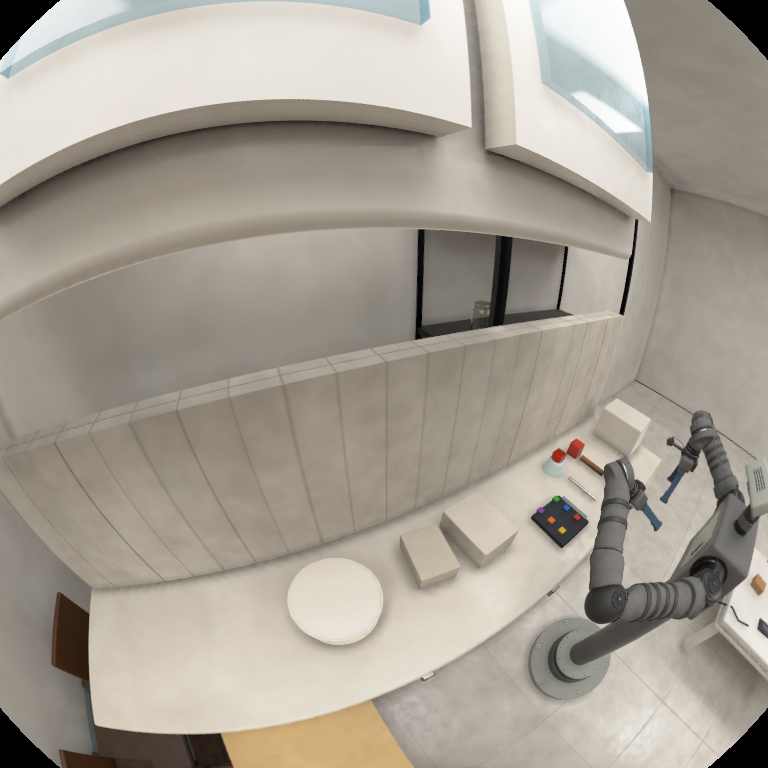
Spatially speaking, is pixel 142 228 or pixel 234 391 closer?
pixel 142 228

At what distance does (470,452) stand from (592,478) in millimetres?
677

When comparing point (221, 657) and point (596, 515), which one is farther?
point (596, 515)

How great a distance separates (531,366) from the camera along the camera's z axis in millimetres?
988

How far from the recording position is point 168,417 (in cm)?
51.6

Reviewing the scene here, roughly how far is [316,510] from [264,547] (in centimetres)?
22.6

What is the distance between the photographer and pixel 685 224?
2333 millimetres

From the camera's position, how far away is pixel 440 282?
142.2cm

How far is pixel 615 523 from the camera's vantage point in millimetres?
485

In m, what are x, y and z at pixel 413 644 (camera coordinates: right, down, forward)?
(0.081, 0.719, 0.616)

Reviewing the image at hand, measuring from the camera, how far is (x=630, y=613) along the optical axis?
1.113 feet

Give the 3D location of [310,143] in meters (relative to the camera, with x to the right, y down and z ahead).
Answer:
(-0.060, -0.198, 0.189)

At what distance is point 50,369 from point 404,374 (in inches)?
57.72

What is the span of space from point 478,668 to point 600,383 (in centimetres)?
172.9

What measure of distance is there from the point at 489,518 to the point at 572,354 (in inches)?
29.71

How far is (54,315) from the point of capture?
660 millimetres

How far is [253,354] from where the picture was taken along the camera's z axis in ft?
3.849

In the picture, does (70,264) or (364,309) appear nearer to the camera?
(70,264)

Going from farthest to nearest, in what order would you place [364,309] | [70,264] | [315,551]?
[364,309], [315,551], [70,264]

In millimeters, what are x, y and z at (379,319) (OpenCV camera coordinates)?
(-21, -296, 1368)

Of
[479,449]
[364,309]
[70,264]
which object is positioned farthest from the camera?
[364,309]

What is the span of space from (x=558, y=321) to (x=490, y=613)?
3.492 feet

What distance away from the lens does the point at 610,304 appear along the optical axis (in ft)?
7.790
